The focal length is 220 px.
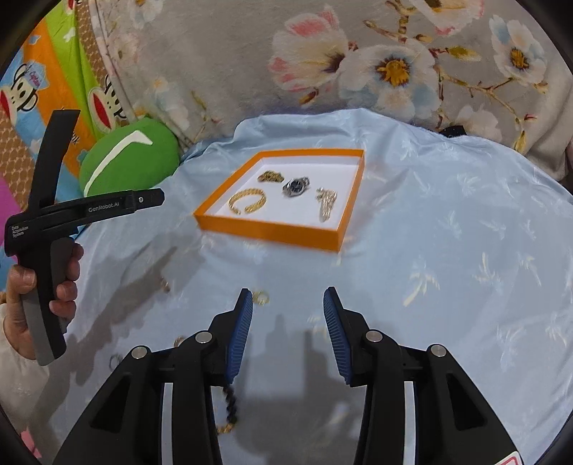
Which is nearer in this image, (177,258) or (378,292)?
(378,292)

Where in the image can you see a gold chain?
[326,204]

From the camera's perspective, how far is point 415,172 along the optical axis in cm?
28.5

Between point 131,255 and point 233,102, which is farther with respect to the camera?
point 233,102

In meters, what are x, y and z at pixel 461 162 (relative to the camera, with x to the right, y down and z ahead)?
(0.296, -0.133, 0.276)

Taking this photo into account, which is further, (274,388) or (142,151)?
(142,151)

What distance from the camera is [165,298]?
22.5cm

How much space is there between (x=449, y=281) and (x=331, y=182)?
224 mm

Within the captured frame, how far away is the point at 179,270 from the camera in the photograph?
255 mm

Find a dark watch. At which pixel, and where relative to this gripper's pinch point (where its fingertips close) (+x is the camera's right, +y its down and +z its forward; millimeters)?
(295, 186), offset (11, -116, 190)

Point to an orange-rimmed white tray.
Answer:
(272, 231)

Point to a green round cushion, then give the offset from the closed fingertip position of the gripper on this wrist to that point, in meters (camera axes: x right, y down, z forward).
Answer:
(129,161), offset (-0.451, -0.262, 0.354)

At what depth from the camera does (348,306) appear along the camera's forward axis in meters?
0.182

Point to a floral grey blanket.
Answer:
[251, 61]

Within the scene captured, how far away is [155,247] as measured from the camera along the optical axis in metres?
0.305

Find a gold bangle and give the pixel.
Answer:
(247, 202)

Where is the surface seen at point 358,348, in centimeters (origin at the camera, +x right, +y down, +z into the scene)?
(2.6, 4.0, 7.2)

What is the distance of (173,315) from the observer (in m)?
0.206

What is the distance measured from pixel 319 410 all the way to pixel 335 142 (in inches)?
16.44

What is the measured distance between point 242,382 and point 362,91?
1.682ft

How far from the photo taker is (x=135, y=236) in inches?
13.56

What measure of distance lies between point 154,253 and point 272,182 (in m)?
0.226

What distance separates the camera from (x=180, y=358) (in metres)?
0.062
